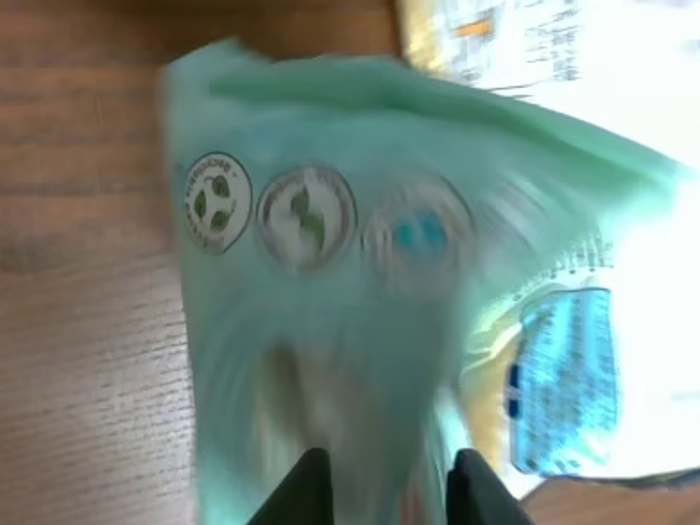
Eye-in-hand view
Operator: The spot at (546, 40) further away than the spot at (158, 90)?
1: No 2: Yes
Robot: 1
Operator: How far is the spot at (546, 40) located from the spot at (466, 507)?
1: 11.0 cm 2: 2.9 cm 3: 5.7 cm 4: 1.5 cm
Robot: 1
Operator: Give the depth of the spot at (22, 475) relative to the camera.
1: 19.3 cm 2: 36.2 cm 3: 10.3 cm 4: 5.5 cm
Robot: 1
Operator: I'm trying to figure out if the spot at (672, 448) or the spot at (466, 507) is closer to the camera. Which?
1: the spot at (672, 448) 2: the spot at (466, 507)
Robot: 2
Operator: From the camera's point of view, is the spot at (579, 298) more than 41 cm away?
1: Yes 2: No
Robot: 2
